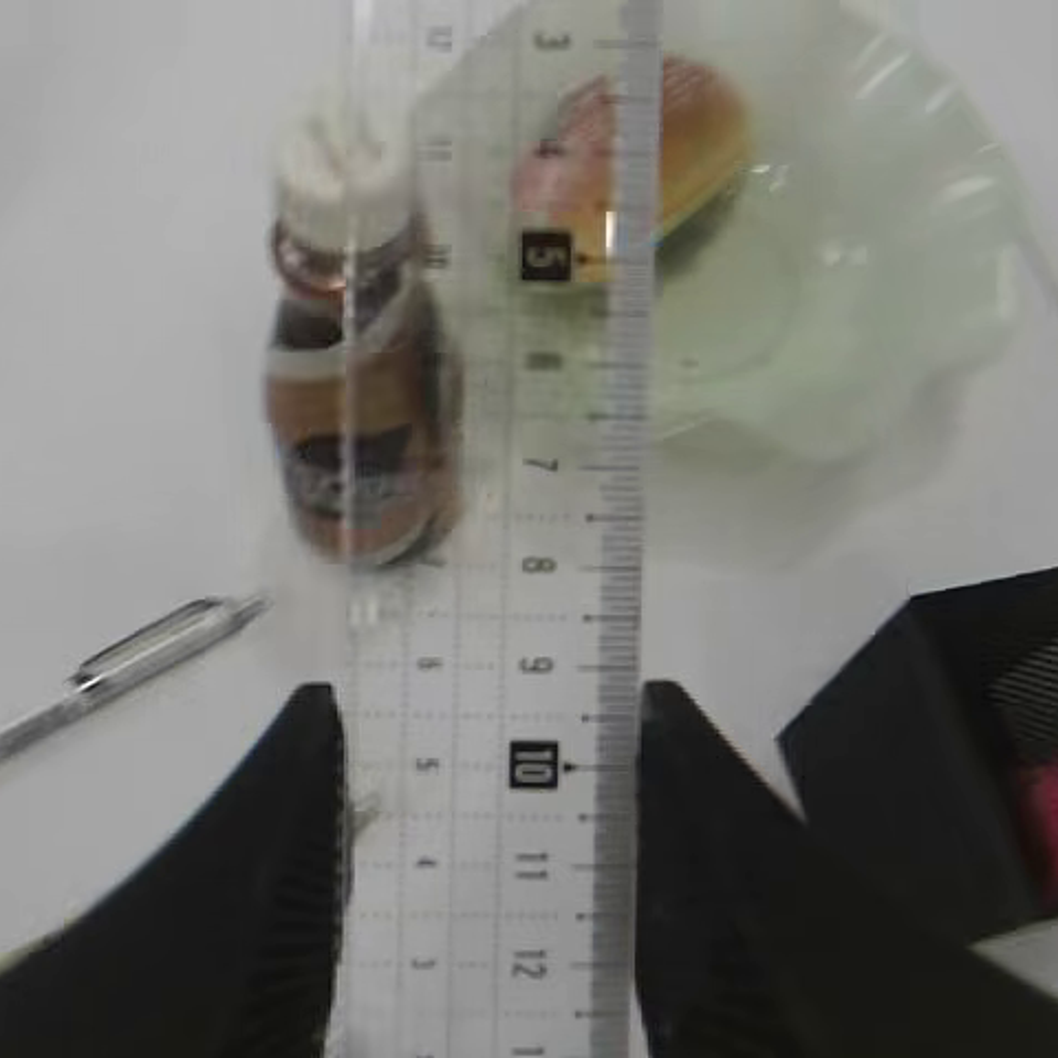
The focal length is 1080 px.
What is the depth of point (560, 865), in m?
0.108
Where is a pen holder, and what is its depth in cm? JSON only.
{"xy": [1032, 726], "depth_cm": 32.3}
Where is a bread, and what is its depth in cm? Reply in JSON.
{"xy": [563, 186], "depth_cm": 10.7}
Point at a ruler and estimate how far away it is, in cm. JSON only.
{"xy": [490, 688], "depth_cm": 10.8}
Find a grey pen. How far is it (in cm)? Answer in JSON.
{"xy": [206, 622], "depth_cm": 34.4}
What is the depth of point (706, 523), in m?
0.380
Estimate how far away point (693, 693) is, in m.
0.350
